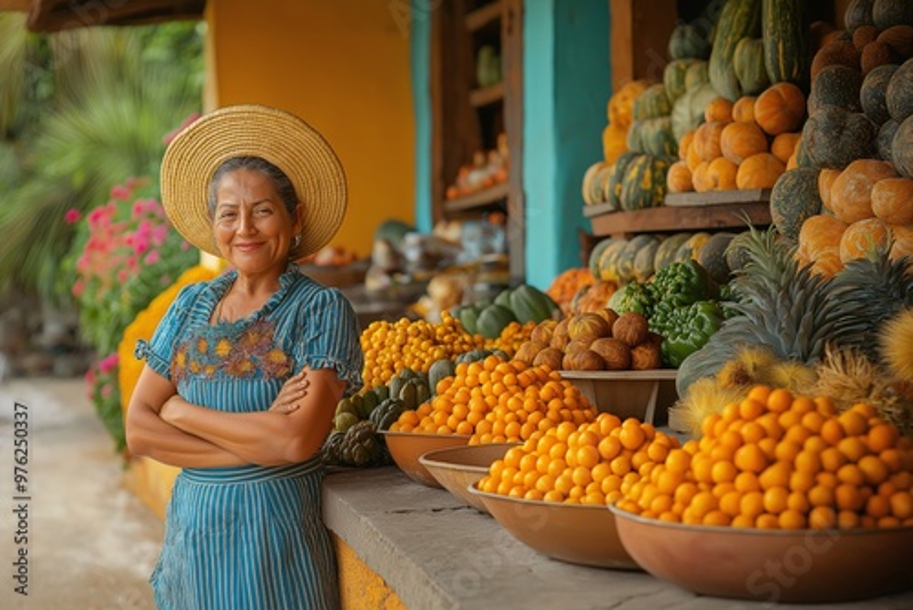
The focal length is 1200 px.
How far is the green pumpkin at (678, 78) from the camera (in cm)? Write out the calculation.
Edge pixels: (688, 58), (671, 104)
True size ~ 20.4 cm
Apparent size = sqrt((688 - 671)**2 + (104 - 58)**2) = 49 px
Distance = focal length * true size / apparent size = 1200 * 20.4 / 49 = 499.6 cm
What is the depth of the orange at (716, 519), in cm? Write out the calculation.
Edge pixels: (702, 519), (731, 520)
True size ~ 4.7 cm
Apparent size = sqrt((731 - 702)**2 + (520 - 519)**2) = 29 px
Distance = focal length * true size / apparent size = 1200 * 4.7 / 29 = 194.5 cm
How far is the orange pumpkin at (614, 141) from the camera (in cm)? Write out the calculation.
Edge pixels: (611, 123), (611, 164)
True size ~ 18.6 cm
Apparent size = 164 - 123 = 41 px
Distance = focal length * true size / apparent size = 1200 * 18.6 / 41 = 544.4 cm
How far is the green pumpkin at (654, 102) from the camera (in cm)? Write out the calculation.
Edge pixels: (633, 105), (671, 105)
True size ~ 16.4 cm
Apparent size = 671 - 633 = 38 px
Distance = focal length * true size / apparent size = 1200 * 16.4 / 38 = 517.9 cm
